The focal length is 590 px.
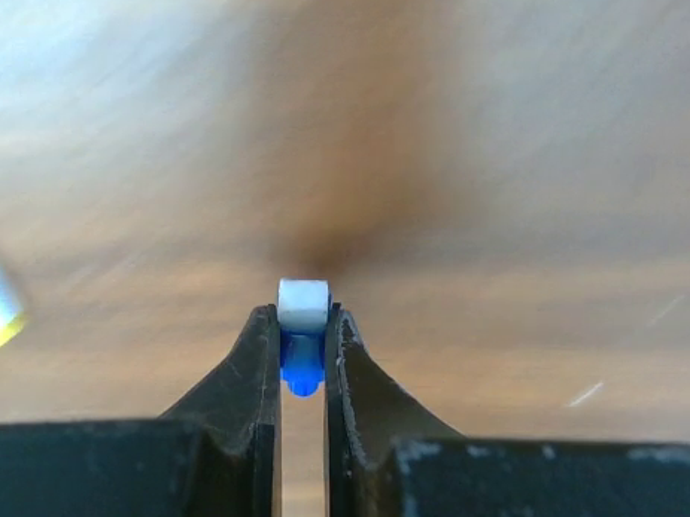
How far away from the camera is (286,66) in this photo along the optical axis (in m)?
0.124

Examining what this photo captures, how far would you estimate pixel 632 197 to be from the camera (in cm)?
14.2

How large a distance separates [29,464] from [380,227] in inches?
4.89

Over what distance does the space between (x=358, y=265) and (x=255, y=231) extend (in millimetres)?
29

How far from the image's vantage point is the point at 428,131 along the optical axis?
0.133m

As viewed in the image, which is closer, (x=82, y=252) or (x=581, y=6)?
(x=581, y=6)

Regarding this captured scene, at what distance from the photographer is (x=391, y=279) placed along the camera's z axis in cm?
16.4

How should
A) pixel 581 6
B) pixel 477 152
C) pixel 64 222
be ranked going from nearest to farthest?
pixel 581 6 < pixel 477 152 < pixel 64 222

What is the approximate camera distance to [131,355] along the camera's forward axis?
0.194 metres

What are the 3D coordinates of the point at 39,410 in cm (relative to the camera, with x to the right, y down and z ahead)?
(-11.9, 5.9, 22.1)

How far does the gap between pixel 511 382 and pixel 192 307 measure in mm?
103

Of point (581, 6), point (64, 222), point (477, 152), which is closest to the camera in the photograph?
point (581, 6)

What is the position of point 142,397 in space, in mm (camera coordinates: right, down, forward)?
(-74, 51, 210)

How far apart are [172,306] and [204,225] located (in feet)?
0.116

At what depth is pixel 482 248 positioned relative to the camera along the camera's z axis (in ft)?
0.507

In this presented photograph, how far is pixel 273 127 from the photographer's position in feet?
0.440

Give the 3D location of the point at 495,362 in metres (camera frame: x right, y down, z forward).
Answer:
(0.046, 0.032, 0.185)

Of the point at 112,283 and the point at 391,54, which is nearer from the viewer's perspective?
the point at 391,54

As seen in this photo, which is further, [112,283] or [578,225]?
[112,283]

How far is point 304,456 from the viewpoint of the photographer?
0.752 ft

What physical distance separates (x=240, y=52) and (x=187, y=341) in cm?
10.0

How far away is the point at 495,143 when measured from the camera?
0.440 ft

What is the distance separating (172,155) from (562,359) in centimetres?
12.9
